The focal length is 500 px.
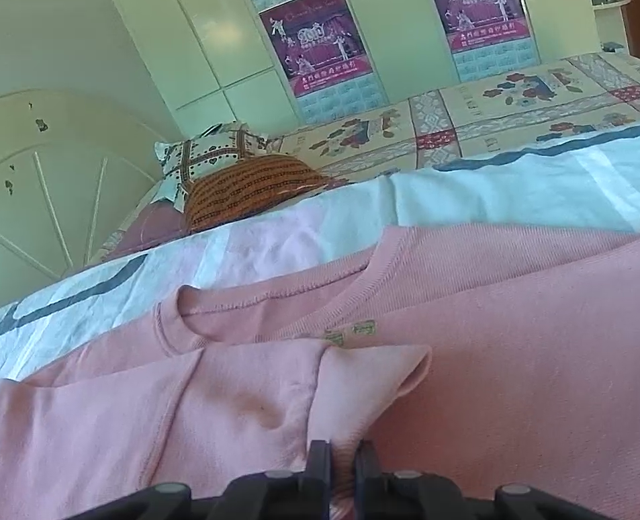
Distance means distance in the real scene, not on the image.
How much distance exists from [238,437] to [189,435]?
0.03 metres

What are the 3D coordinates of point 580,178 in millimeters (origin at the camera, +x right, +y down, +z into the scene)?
(179, -62, 314)

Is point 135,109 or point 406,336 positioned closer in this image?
point 406,336

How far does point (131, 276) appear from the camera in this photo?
0.49m

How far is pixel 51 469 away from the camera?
274 mm

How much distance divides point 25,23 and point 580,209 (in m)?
1.93

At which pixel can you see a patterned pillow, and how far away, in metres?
[220,154], 1.564 metres

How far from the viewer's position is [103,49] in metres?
1.90

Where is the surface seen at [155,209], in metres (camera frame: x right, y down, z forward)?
(-0.507, -0.165, 1.496)

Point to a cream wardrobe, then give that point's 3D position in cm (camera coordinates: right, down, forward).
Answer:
(193, 13), at (-57.9, -114.7, 206.0)

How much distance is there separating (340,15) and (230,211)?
4.166 feet

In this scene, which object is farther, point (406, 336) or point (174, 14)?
point (174, 14)

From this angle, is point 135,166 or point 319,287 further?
point 135,166

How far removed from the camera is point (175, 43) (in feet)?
7.01

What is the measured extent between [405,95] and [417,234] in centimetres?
202.7

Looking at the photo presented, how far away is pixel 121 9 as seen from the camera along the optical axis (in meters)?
2.04

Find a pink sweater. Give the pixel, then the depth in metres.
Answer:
(556, 389), 0.186 metres

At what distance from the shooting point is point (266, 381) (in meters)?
0.26

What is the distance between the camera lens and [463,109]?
4.752ft

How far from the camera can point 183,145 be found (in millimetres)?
1677
